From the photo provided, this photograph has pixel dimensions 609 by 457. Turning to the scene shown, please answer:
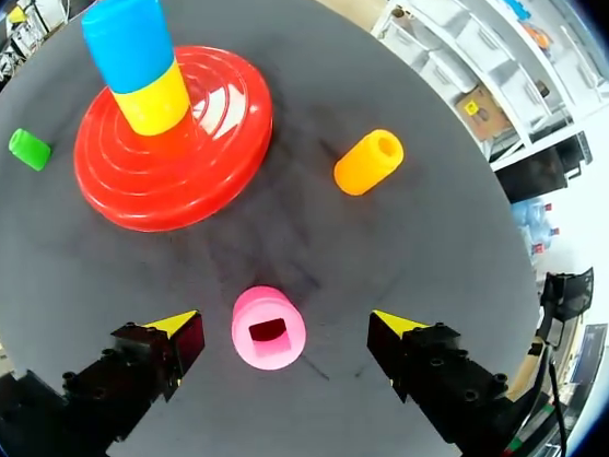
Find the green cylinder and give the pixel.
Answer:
[31, 147]

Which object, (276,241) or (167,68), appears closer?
(167,68)

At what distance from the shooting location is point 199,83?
138 millimetres

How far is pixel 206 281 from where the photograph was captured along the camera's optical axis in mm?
141

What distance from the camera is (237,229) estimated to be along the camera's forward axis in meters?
0.151

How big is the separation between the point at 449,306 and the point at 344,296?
4.55 inches

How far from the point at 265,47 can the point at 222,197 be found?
0.176m

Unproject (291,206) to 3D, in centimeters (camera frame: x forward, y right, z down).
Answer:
(16.2, -0.9, -1.6)

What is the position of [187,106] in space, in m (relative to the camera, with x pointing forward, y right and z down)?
(0.131, -0.081, -0.087)

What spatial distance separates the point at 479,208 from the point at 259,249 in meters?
0.243

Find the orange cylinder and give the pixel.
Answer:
(369, 162)

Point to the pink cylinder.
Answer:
(269, 327)

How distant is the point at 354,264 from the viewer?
0.165 metres

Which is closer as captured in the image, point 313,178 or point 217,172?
point 217,172

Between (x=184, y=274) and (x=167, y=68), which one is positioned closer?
(x=167, y=68)

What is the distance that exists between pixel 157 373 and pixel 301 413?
0.133m

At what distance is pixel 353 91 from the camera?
19.5 centimetres

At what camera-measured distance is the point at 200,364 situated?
129 mm

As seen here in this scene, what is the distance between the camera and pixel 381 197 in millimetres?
180

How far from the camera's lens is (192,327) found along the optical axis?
3.50 inches
